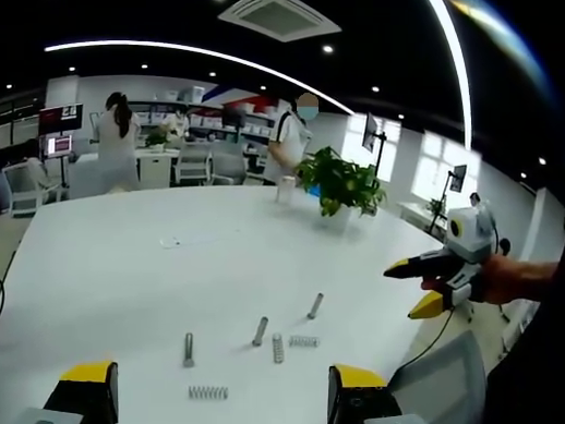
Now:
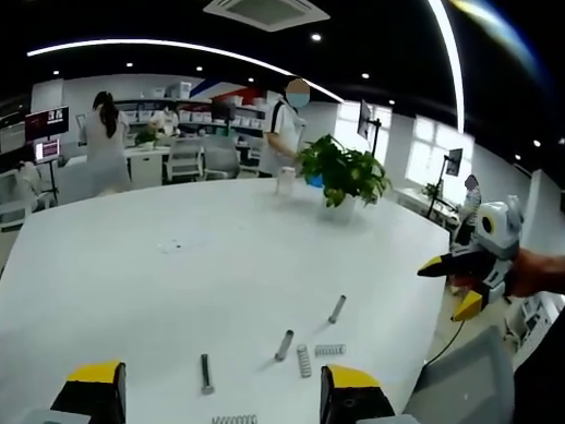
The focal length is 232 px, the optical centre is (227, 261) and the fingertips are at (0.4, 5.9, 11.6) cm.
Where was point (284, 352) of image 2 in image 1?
[259, 338]
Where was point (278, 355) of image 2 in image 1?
[255, 341]
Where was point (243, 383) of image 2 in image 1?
[222, 361]
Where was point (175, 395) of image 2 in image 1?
[159, 366]
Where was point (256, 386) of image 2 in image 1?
[233, 365]
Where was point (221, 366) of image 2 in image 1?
[203, 345]
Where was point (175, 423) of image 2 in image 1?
[157, 389]
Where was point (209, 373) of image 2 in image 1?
[192, 350]
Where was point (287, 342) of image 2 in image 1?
[262, 329]
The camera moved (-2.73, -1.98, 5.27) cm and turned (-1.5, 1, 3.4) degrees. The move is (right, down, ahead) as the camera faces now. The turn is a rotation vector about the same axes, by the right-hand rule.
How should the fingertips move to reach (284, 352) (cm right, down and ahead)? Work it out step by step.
Match in image 1: (259, 338)
Lens distortion: too large to triangulate
Estimated depth ≈ 30.6 cm
Right of the camera ≈ 8.0 cm
Down from the camera ≈ 13.0 cm
From the fingertips = (right, down, depth) − fingertips = (8.0, 13.0, 30.6) − (0.4, 5.9, 11.6) = (7.6, 7.1, 19.0) cm
Between the fingers? no
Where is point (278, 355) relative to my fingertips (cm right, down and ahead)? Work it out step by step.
Match in image 1: (255, 341)
Lens distortion: too large to triangulate
Estimated depth ≈ 31.3 cm
Right of the camera ≈ 7.4 cm
Down from the camera ≈ 13.7 cm
From the fingertips = (right, down, depth) − fingertips = (7.4, 13.7, 31.3) − (0.4, 5.9, 11.6) = (7.0, 7.8, 19.7) cm
Between the fingers? no
